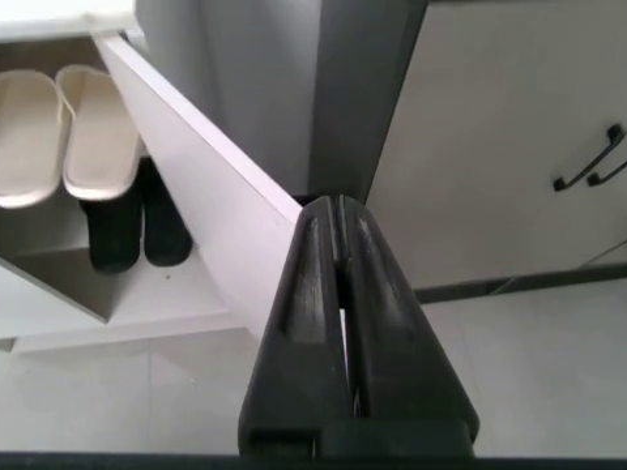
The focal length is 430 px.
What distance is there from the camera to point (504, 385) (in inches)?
40.43

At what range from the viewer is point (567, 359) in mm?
1062

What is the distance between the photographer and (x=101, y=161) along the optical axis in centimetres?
47.5

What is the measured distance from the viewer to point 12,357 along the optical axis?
95.6cm

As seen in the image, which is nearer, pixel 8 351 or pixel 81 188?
pixel 81 188

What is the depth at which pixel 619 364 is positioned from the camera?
1.074 m

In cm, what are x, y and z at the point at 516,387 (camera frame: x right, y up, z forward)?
(48.4, -36.5, 103.0)

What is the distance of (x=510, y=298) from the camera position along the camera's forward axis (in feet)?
3.689

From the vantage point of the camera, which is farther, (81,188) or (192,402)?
(192,402)

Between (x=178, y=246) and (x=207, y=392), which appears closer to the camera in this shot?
(x=178, y=246)

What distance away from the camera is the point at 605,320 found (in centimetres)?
111.7

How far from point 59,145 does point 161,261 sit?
262 millimetres

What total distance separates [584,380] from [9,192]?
1.224 metres

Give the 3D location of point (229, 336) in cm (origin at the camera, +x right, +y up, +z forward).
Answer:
(-20.1, -23.8, 100.2)

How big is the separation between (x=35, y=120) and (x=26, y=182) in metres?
0.080

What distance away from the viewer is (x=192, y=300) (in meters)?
0.885

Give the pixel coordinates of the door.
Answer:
(209,196)

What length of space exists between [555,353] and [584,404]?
0.428 feet
